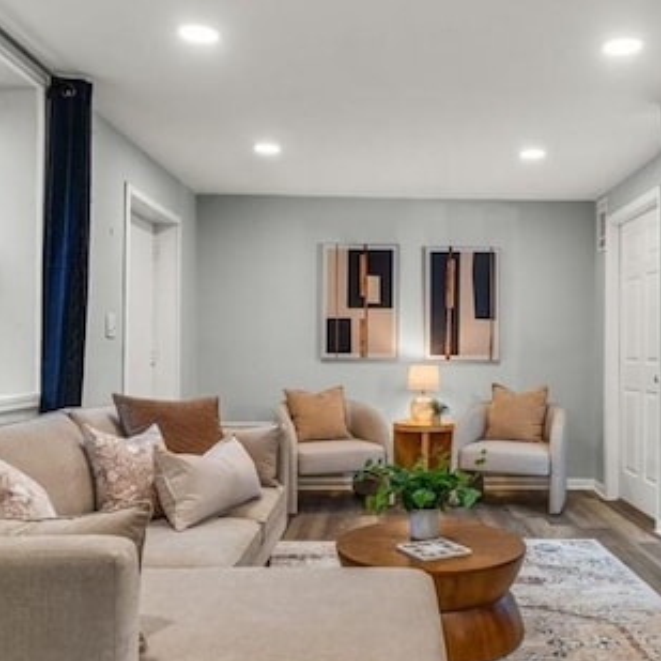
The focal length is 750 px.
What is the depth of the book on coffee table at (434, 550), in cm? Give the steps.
Edges: (403, 553), (468, 547)
Actual span ≈ 24.2 cm
Apparent span = √((468 - 403)² + (553 - 547)²) = 65 px
Depth = focal length · actual span / apparent span = 750 · 24.2 / 65 = 279.2 cm
